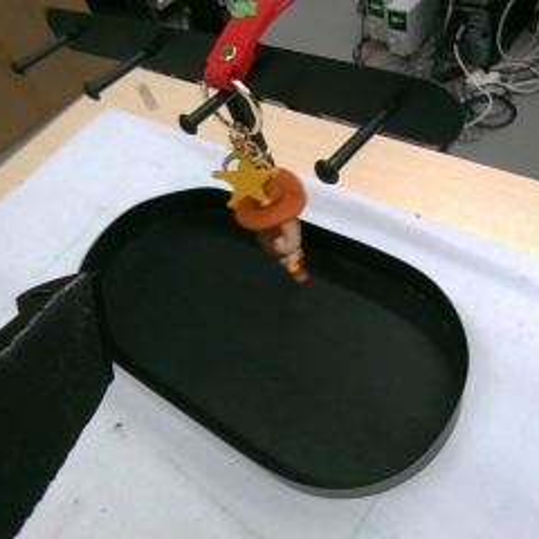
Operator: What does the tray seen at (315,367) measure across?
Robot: 154 millimetres
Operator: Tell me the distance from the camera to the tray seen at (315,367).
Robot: 317 millimetres
